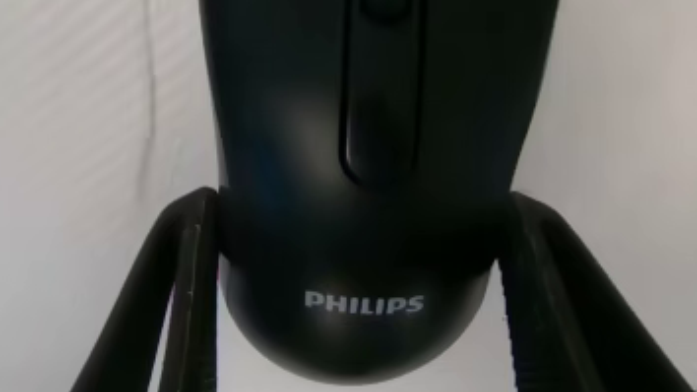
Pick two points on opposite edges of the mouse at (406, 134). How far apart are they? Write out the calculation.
True size ≈ 5.1 cm
Endpoints: (217, 134), (524, 134)
Size in pixels = 524 - 217 = 307 px
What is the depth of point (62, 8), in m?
0.173
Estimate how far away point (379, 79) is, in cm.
9.3
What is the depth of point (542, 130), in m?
0.190
